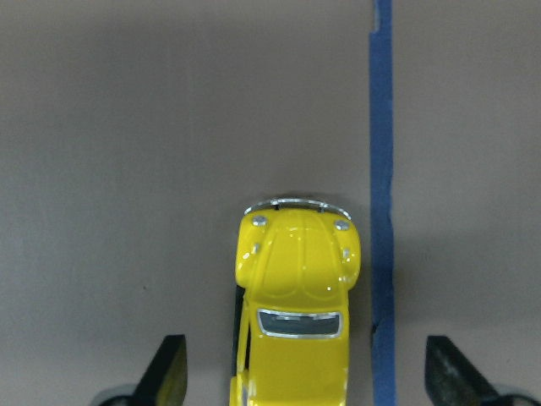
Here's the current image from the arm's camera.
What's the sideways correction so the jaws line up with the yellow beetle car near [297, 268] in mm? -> left 3
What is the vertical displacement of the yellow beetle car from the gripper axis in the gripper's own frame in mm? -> up 36
